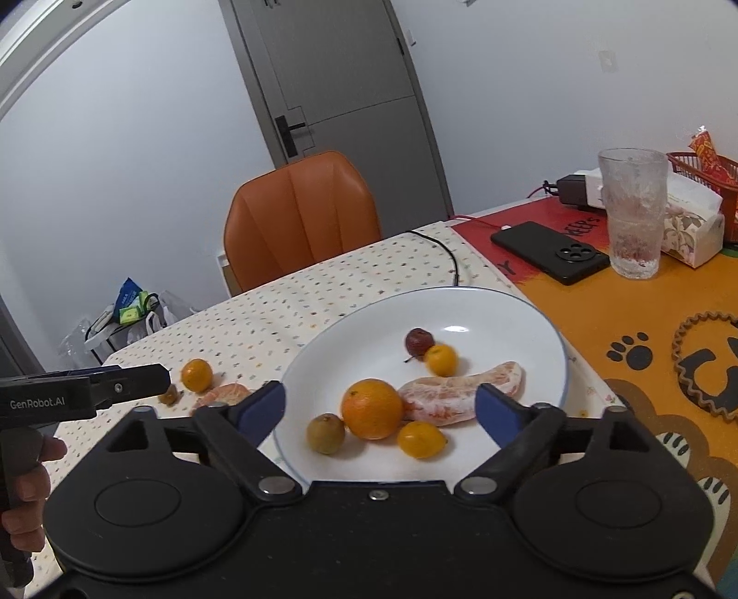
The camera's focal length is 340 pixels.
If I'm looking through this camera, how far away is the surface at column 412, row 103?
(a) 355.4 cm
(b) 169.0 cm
b
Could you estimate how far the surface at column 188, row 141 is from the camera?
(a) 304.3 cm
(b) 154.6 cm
b
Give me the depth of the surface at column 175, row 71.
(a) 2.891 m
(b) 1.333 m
b
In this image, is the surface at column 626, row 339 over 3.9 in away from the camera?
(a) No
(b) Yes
b
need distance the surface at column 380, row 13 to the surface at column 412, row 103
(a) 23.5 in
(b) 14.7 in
a
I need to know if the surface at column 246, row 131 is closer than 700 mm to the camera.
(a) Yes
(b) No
b
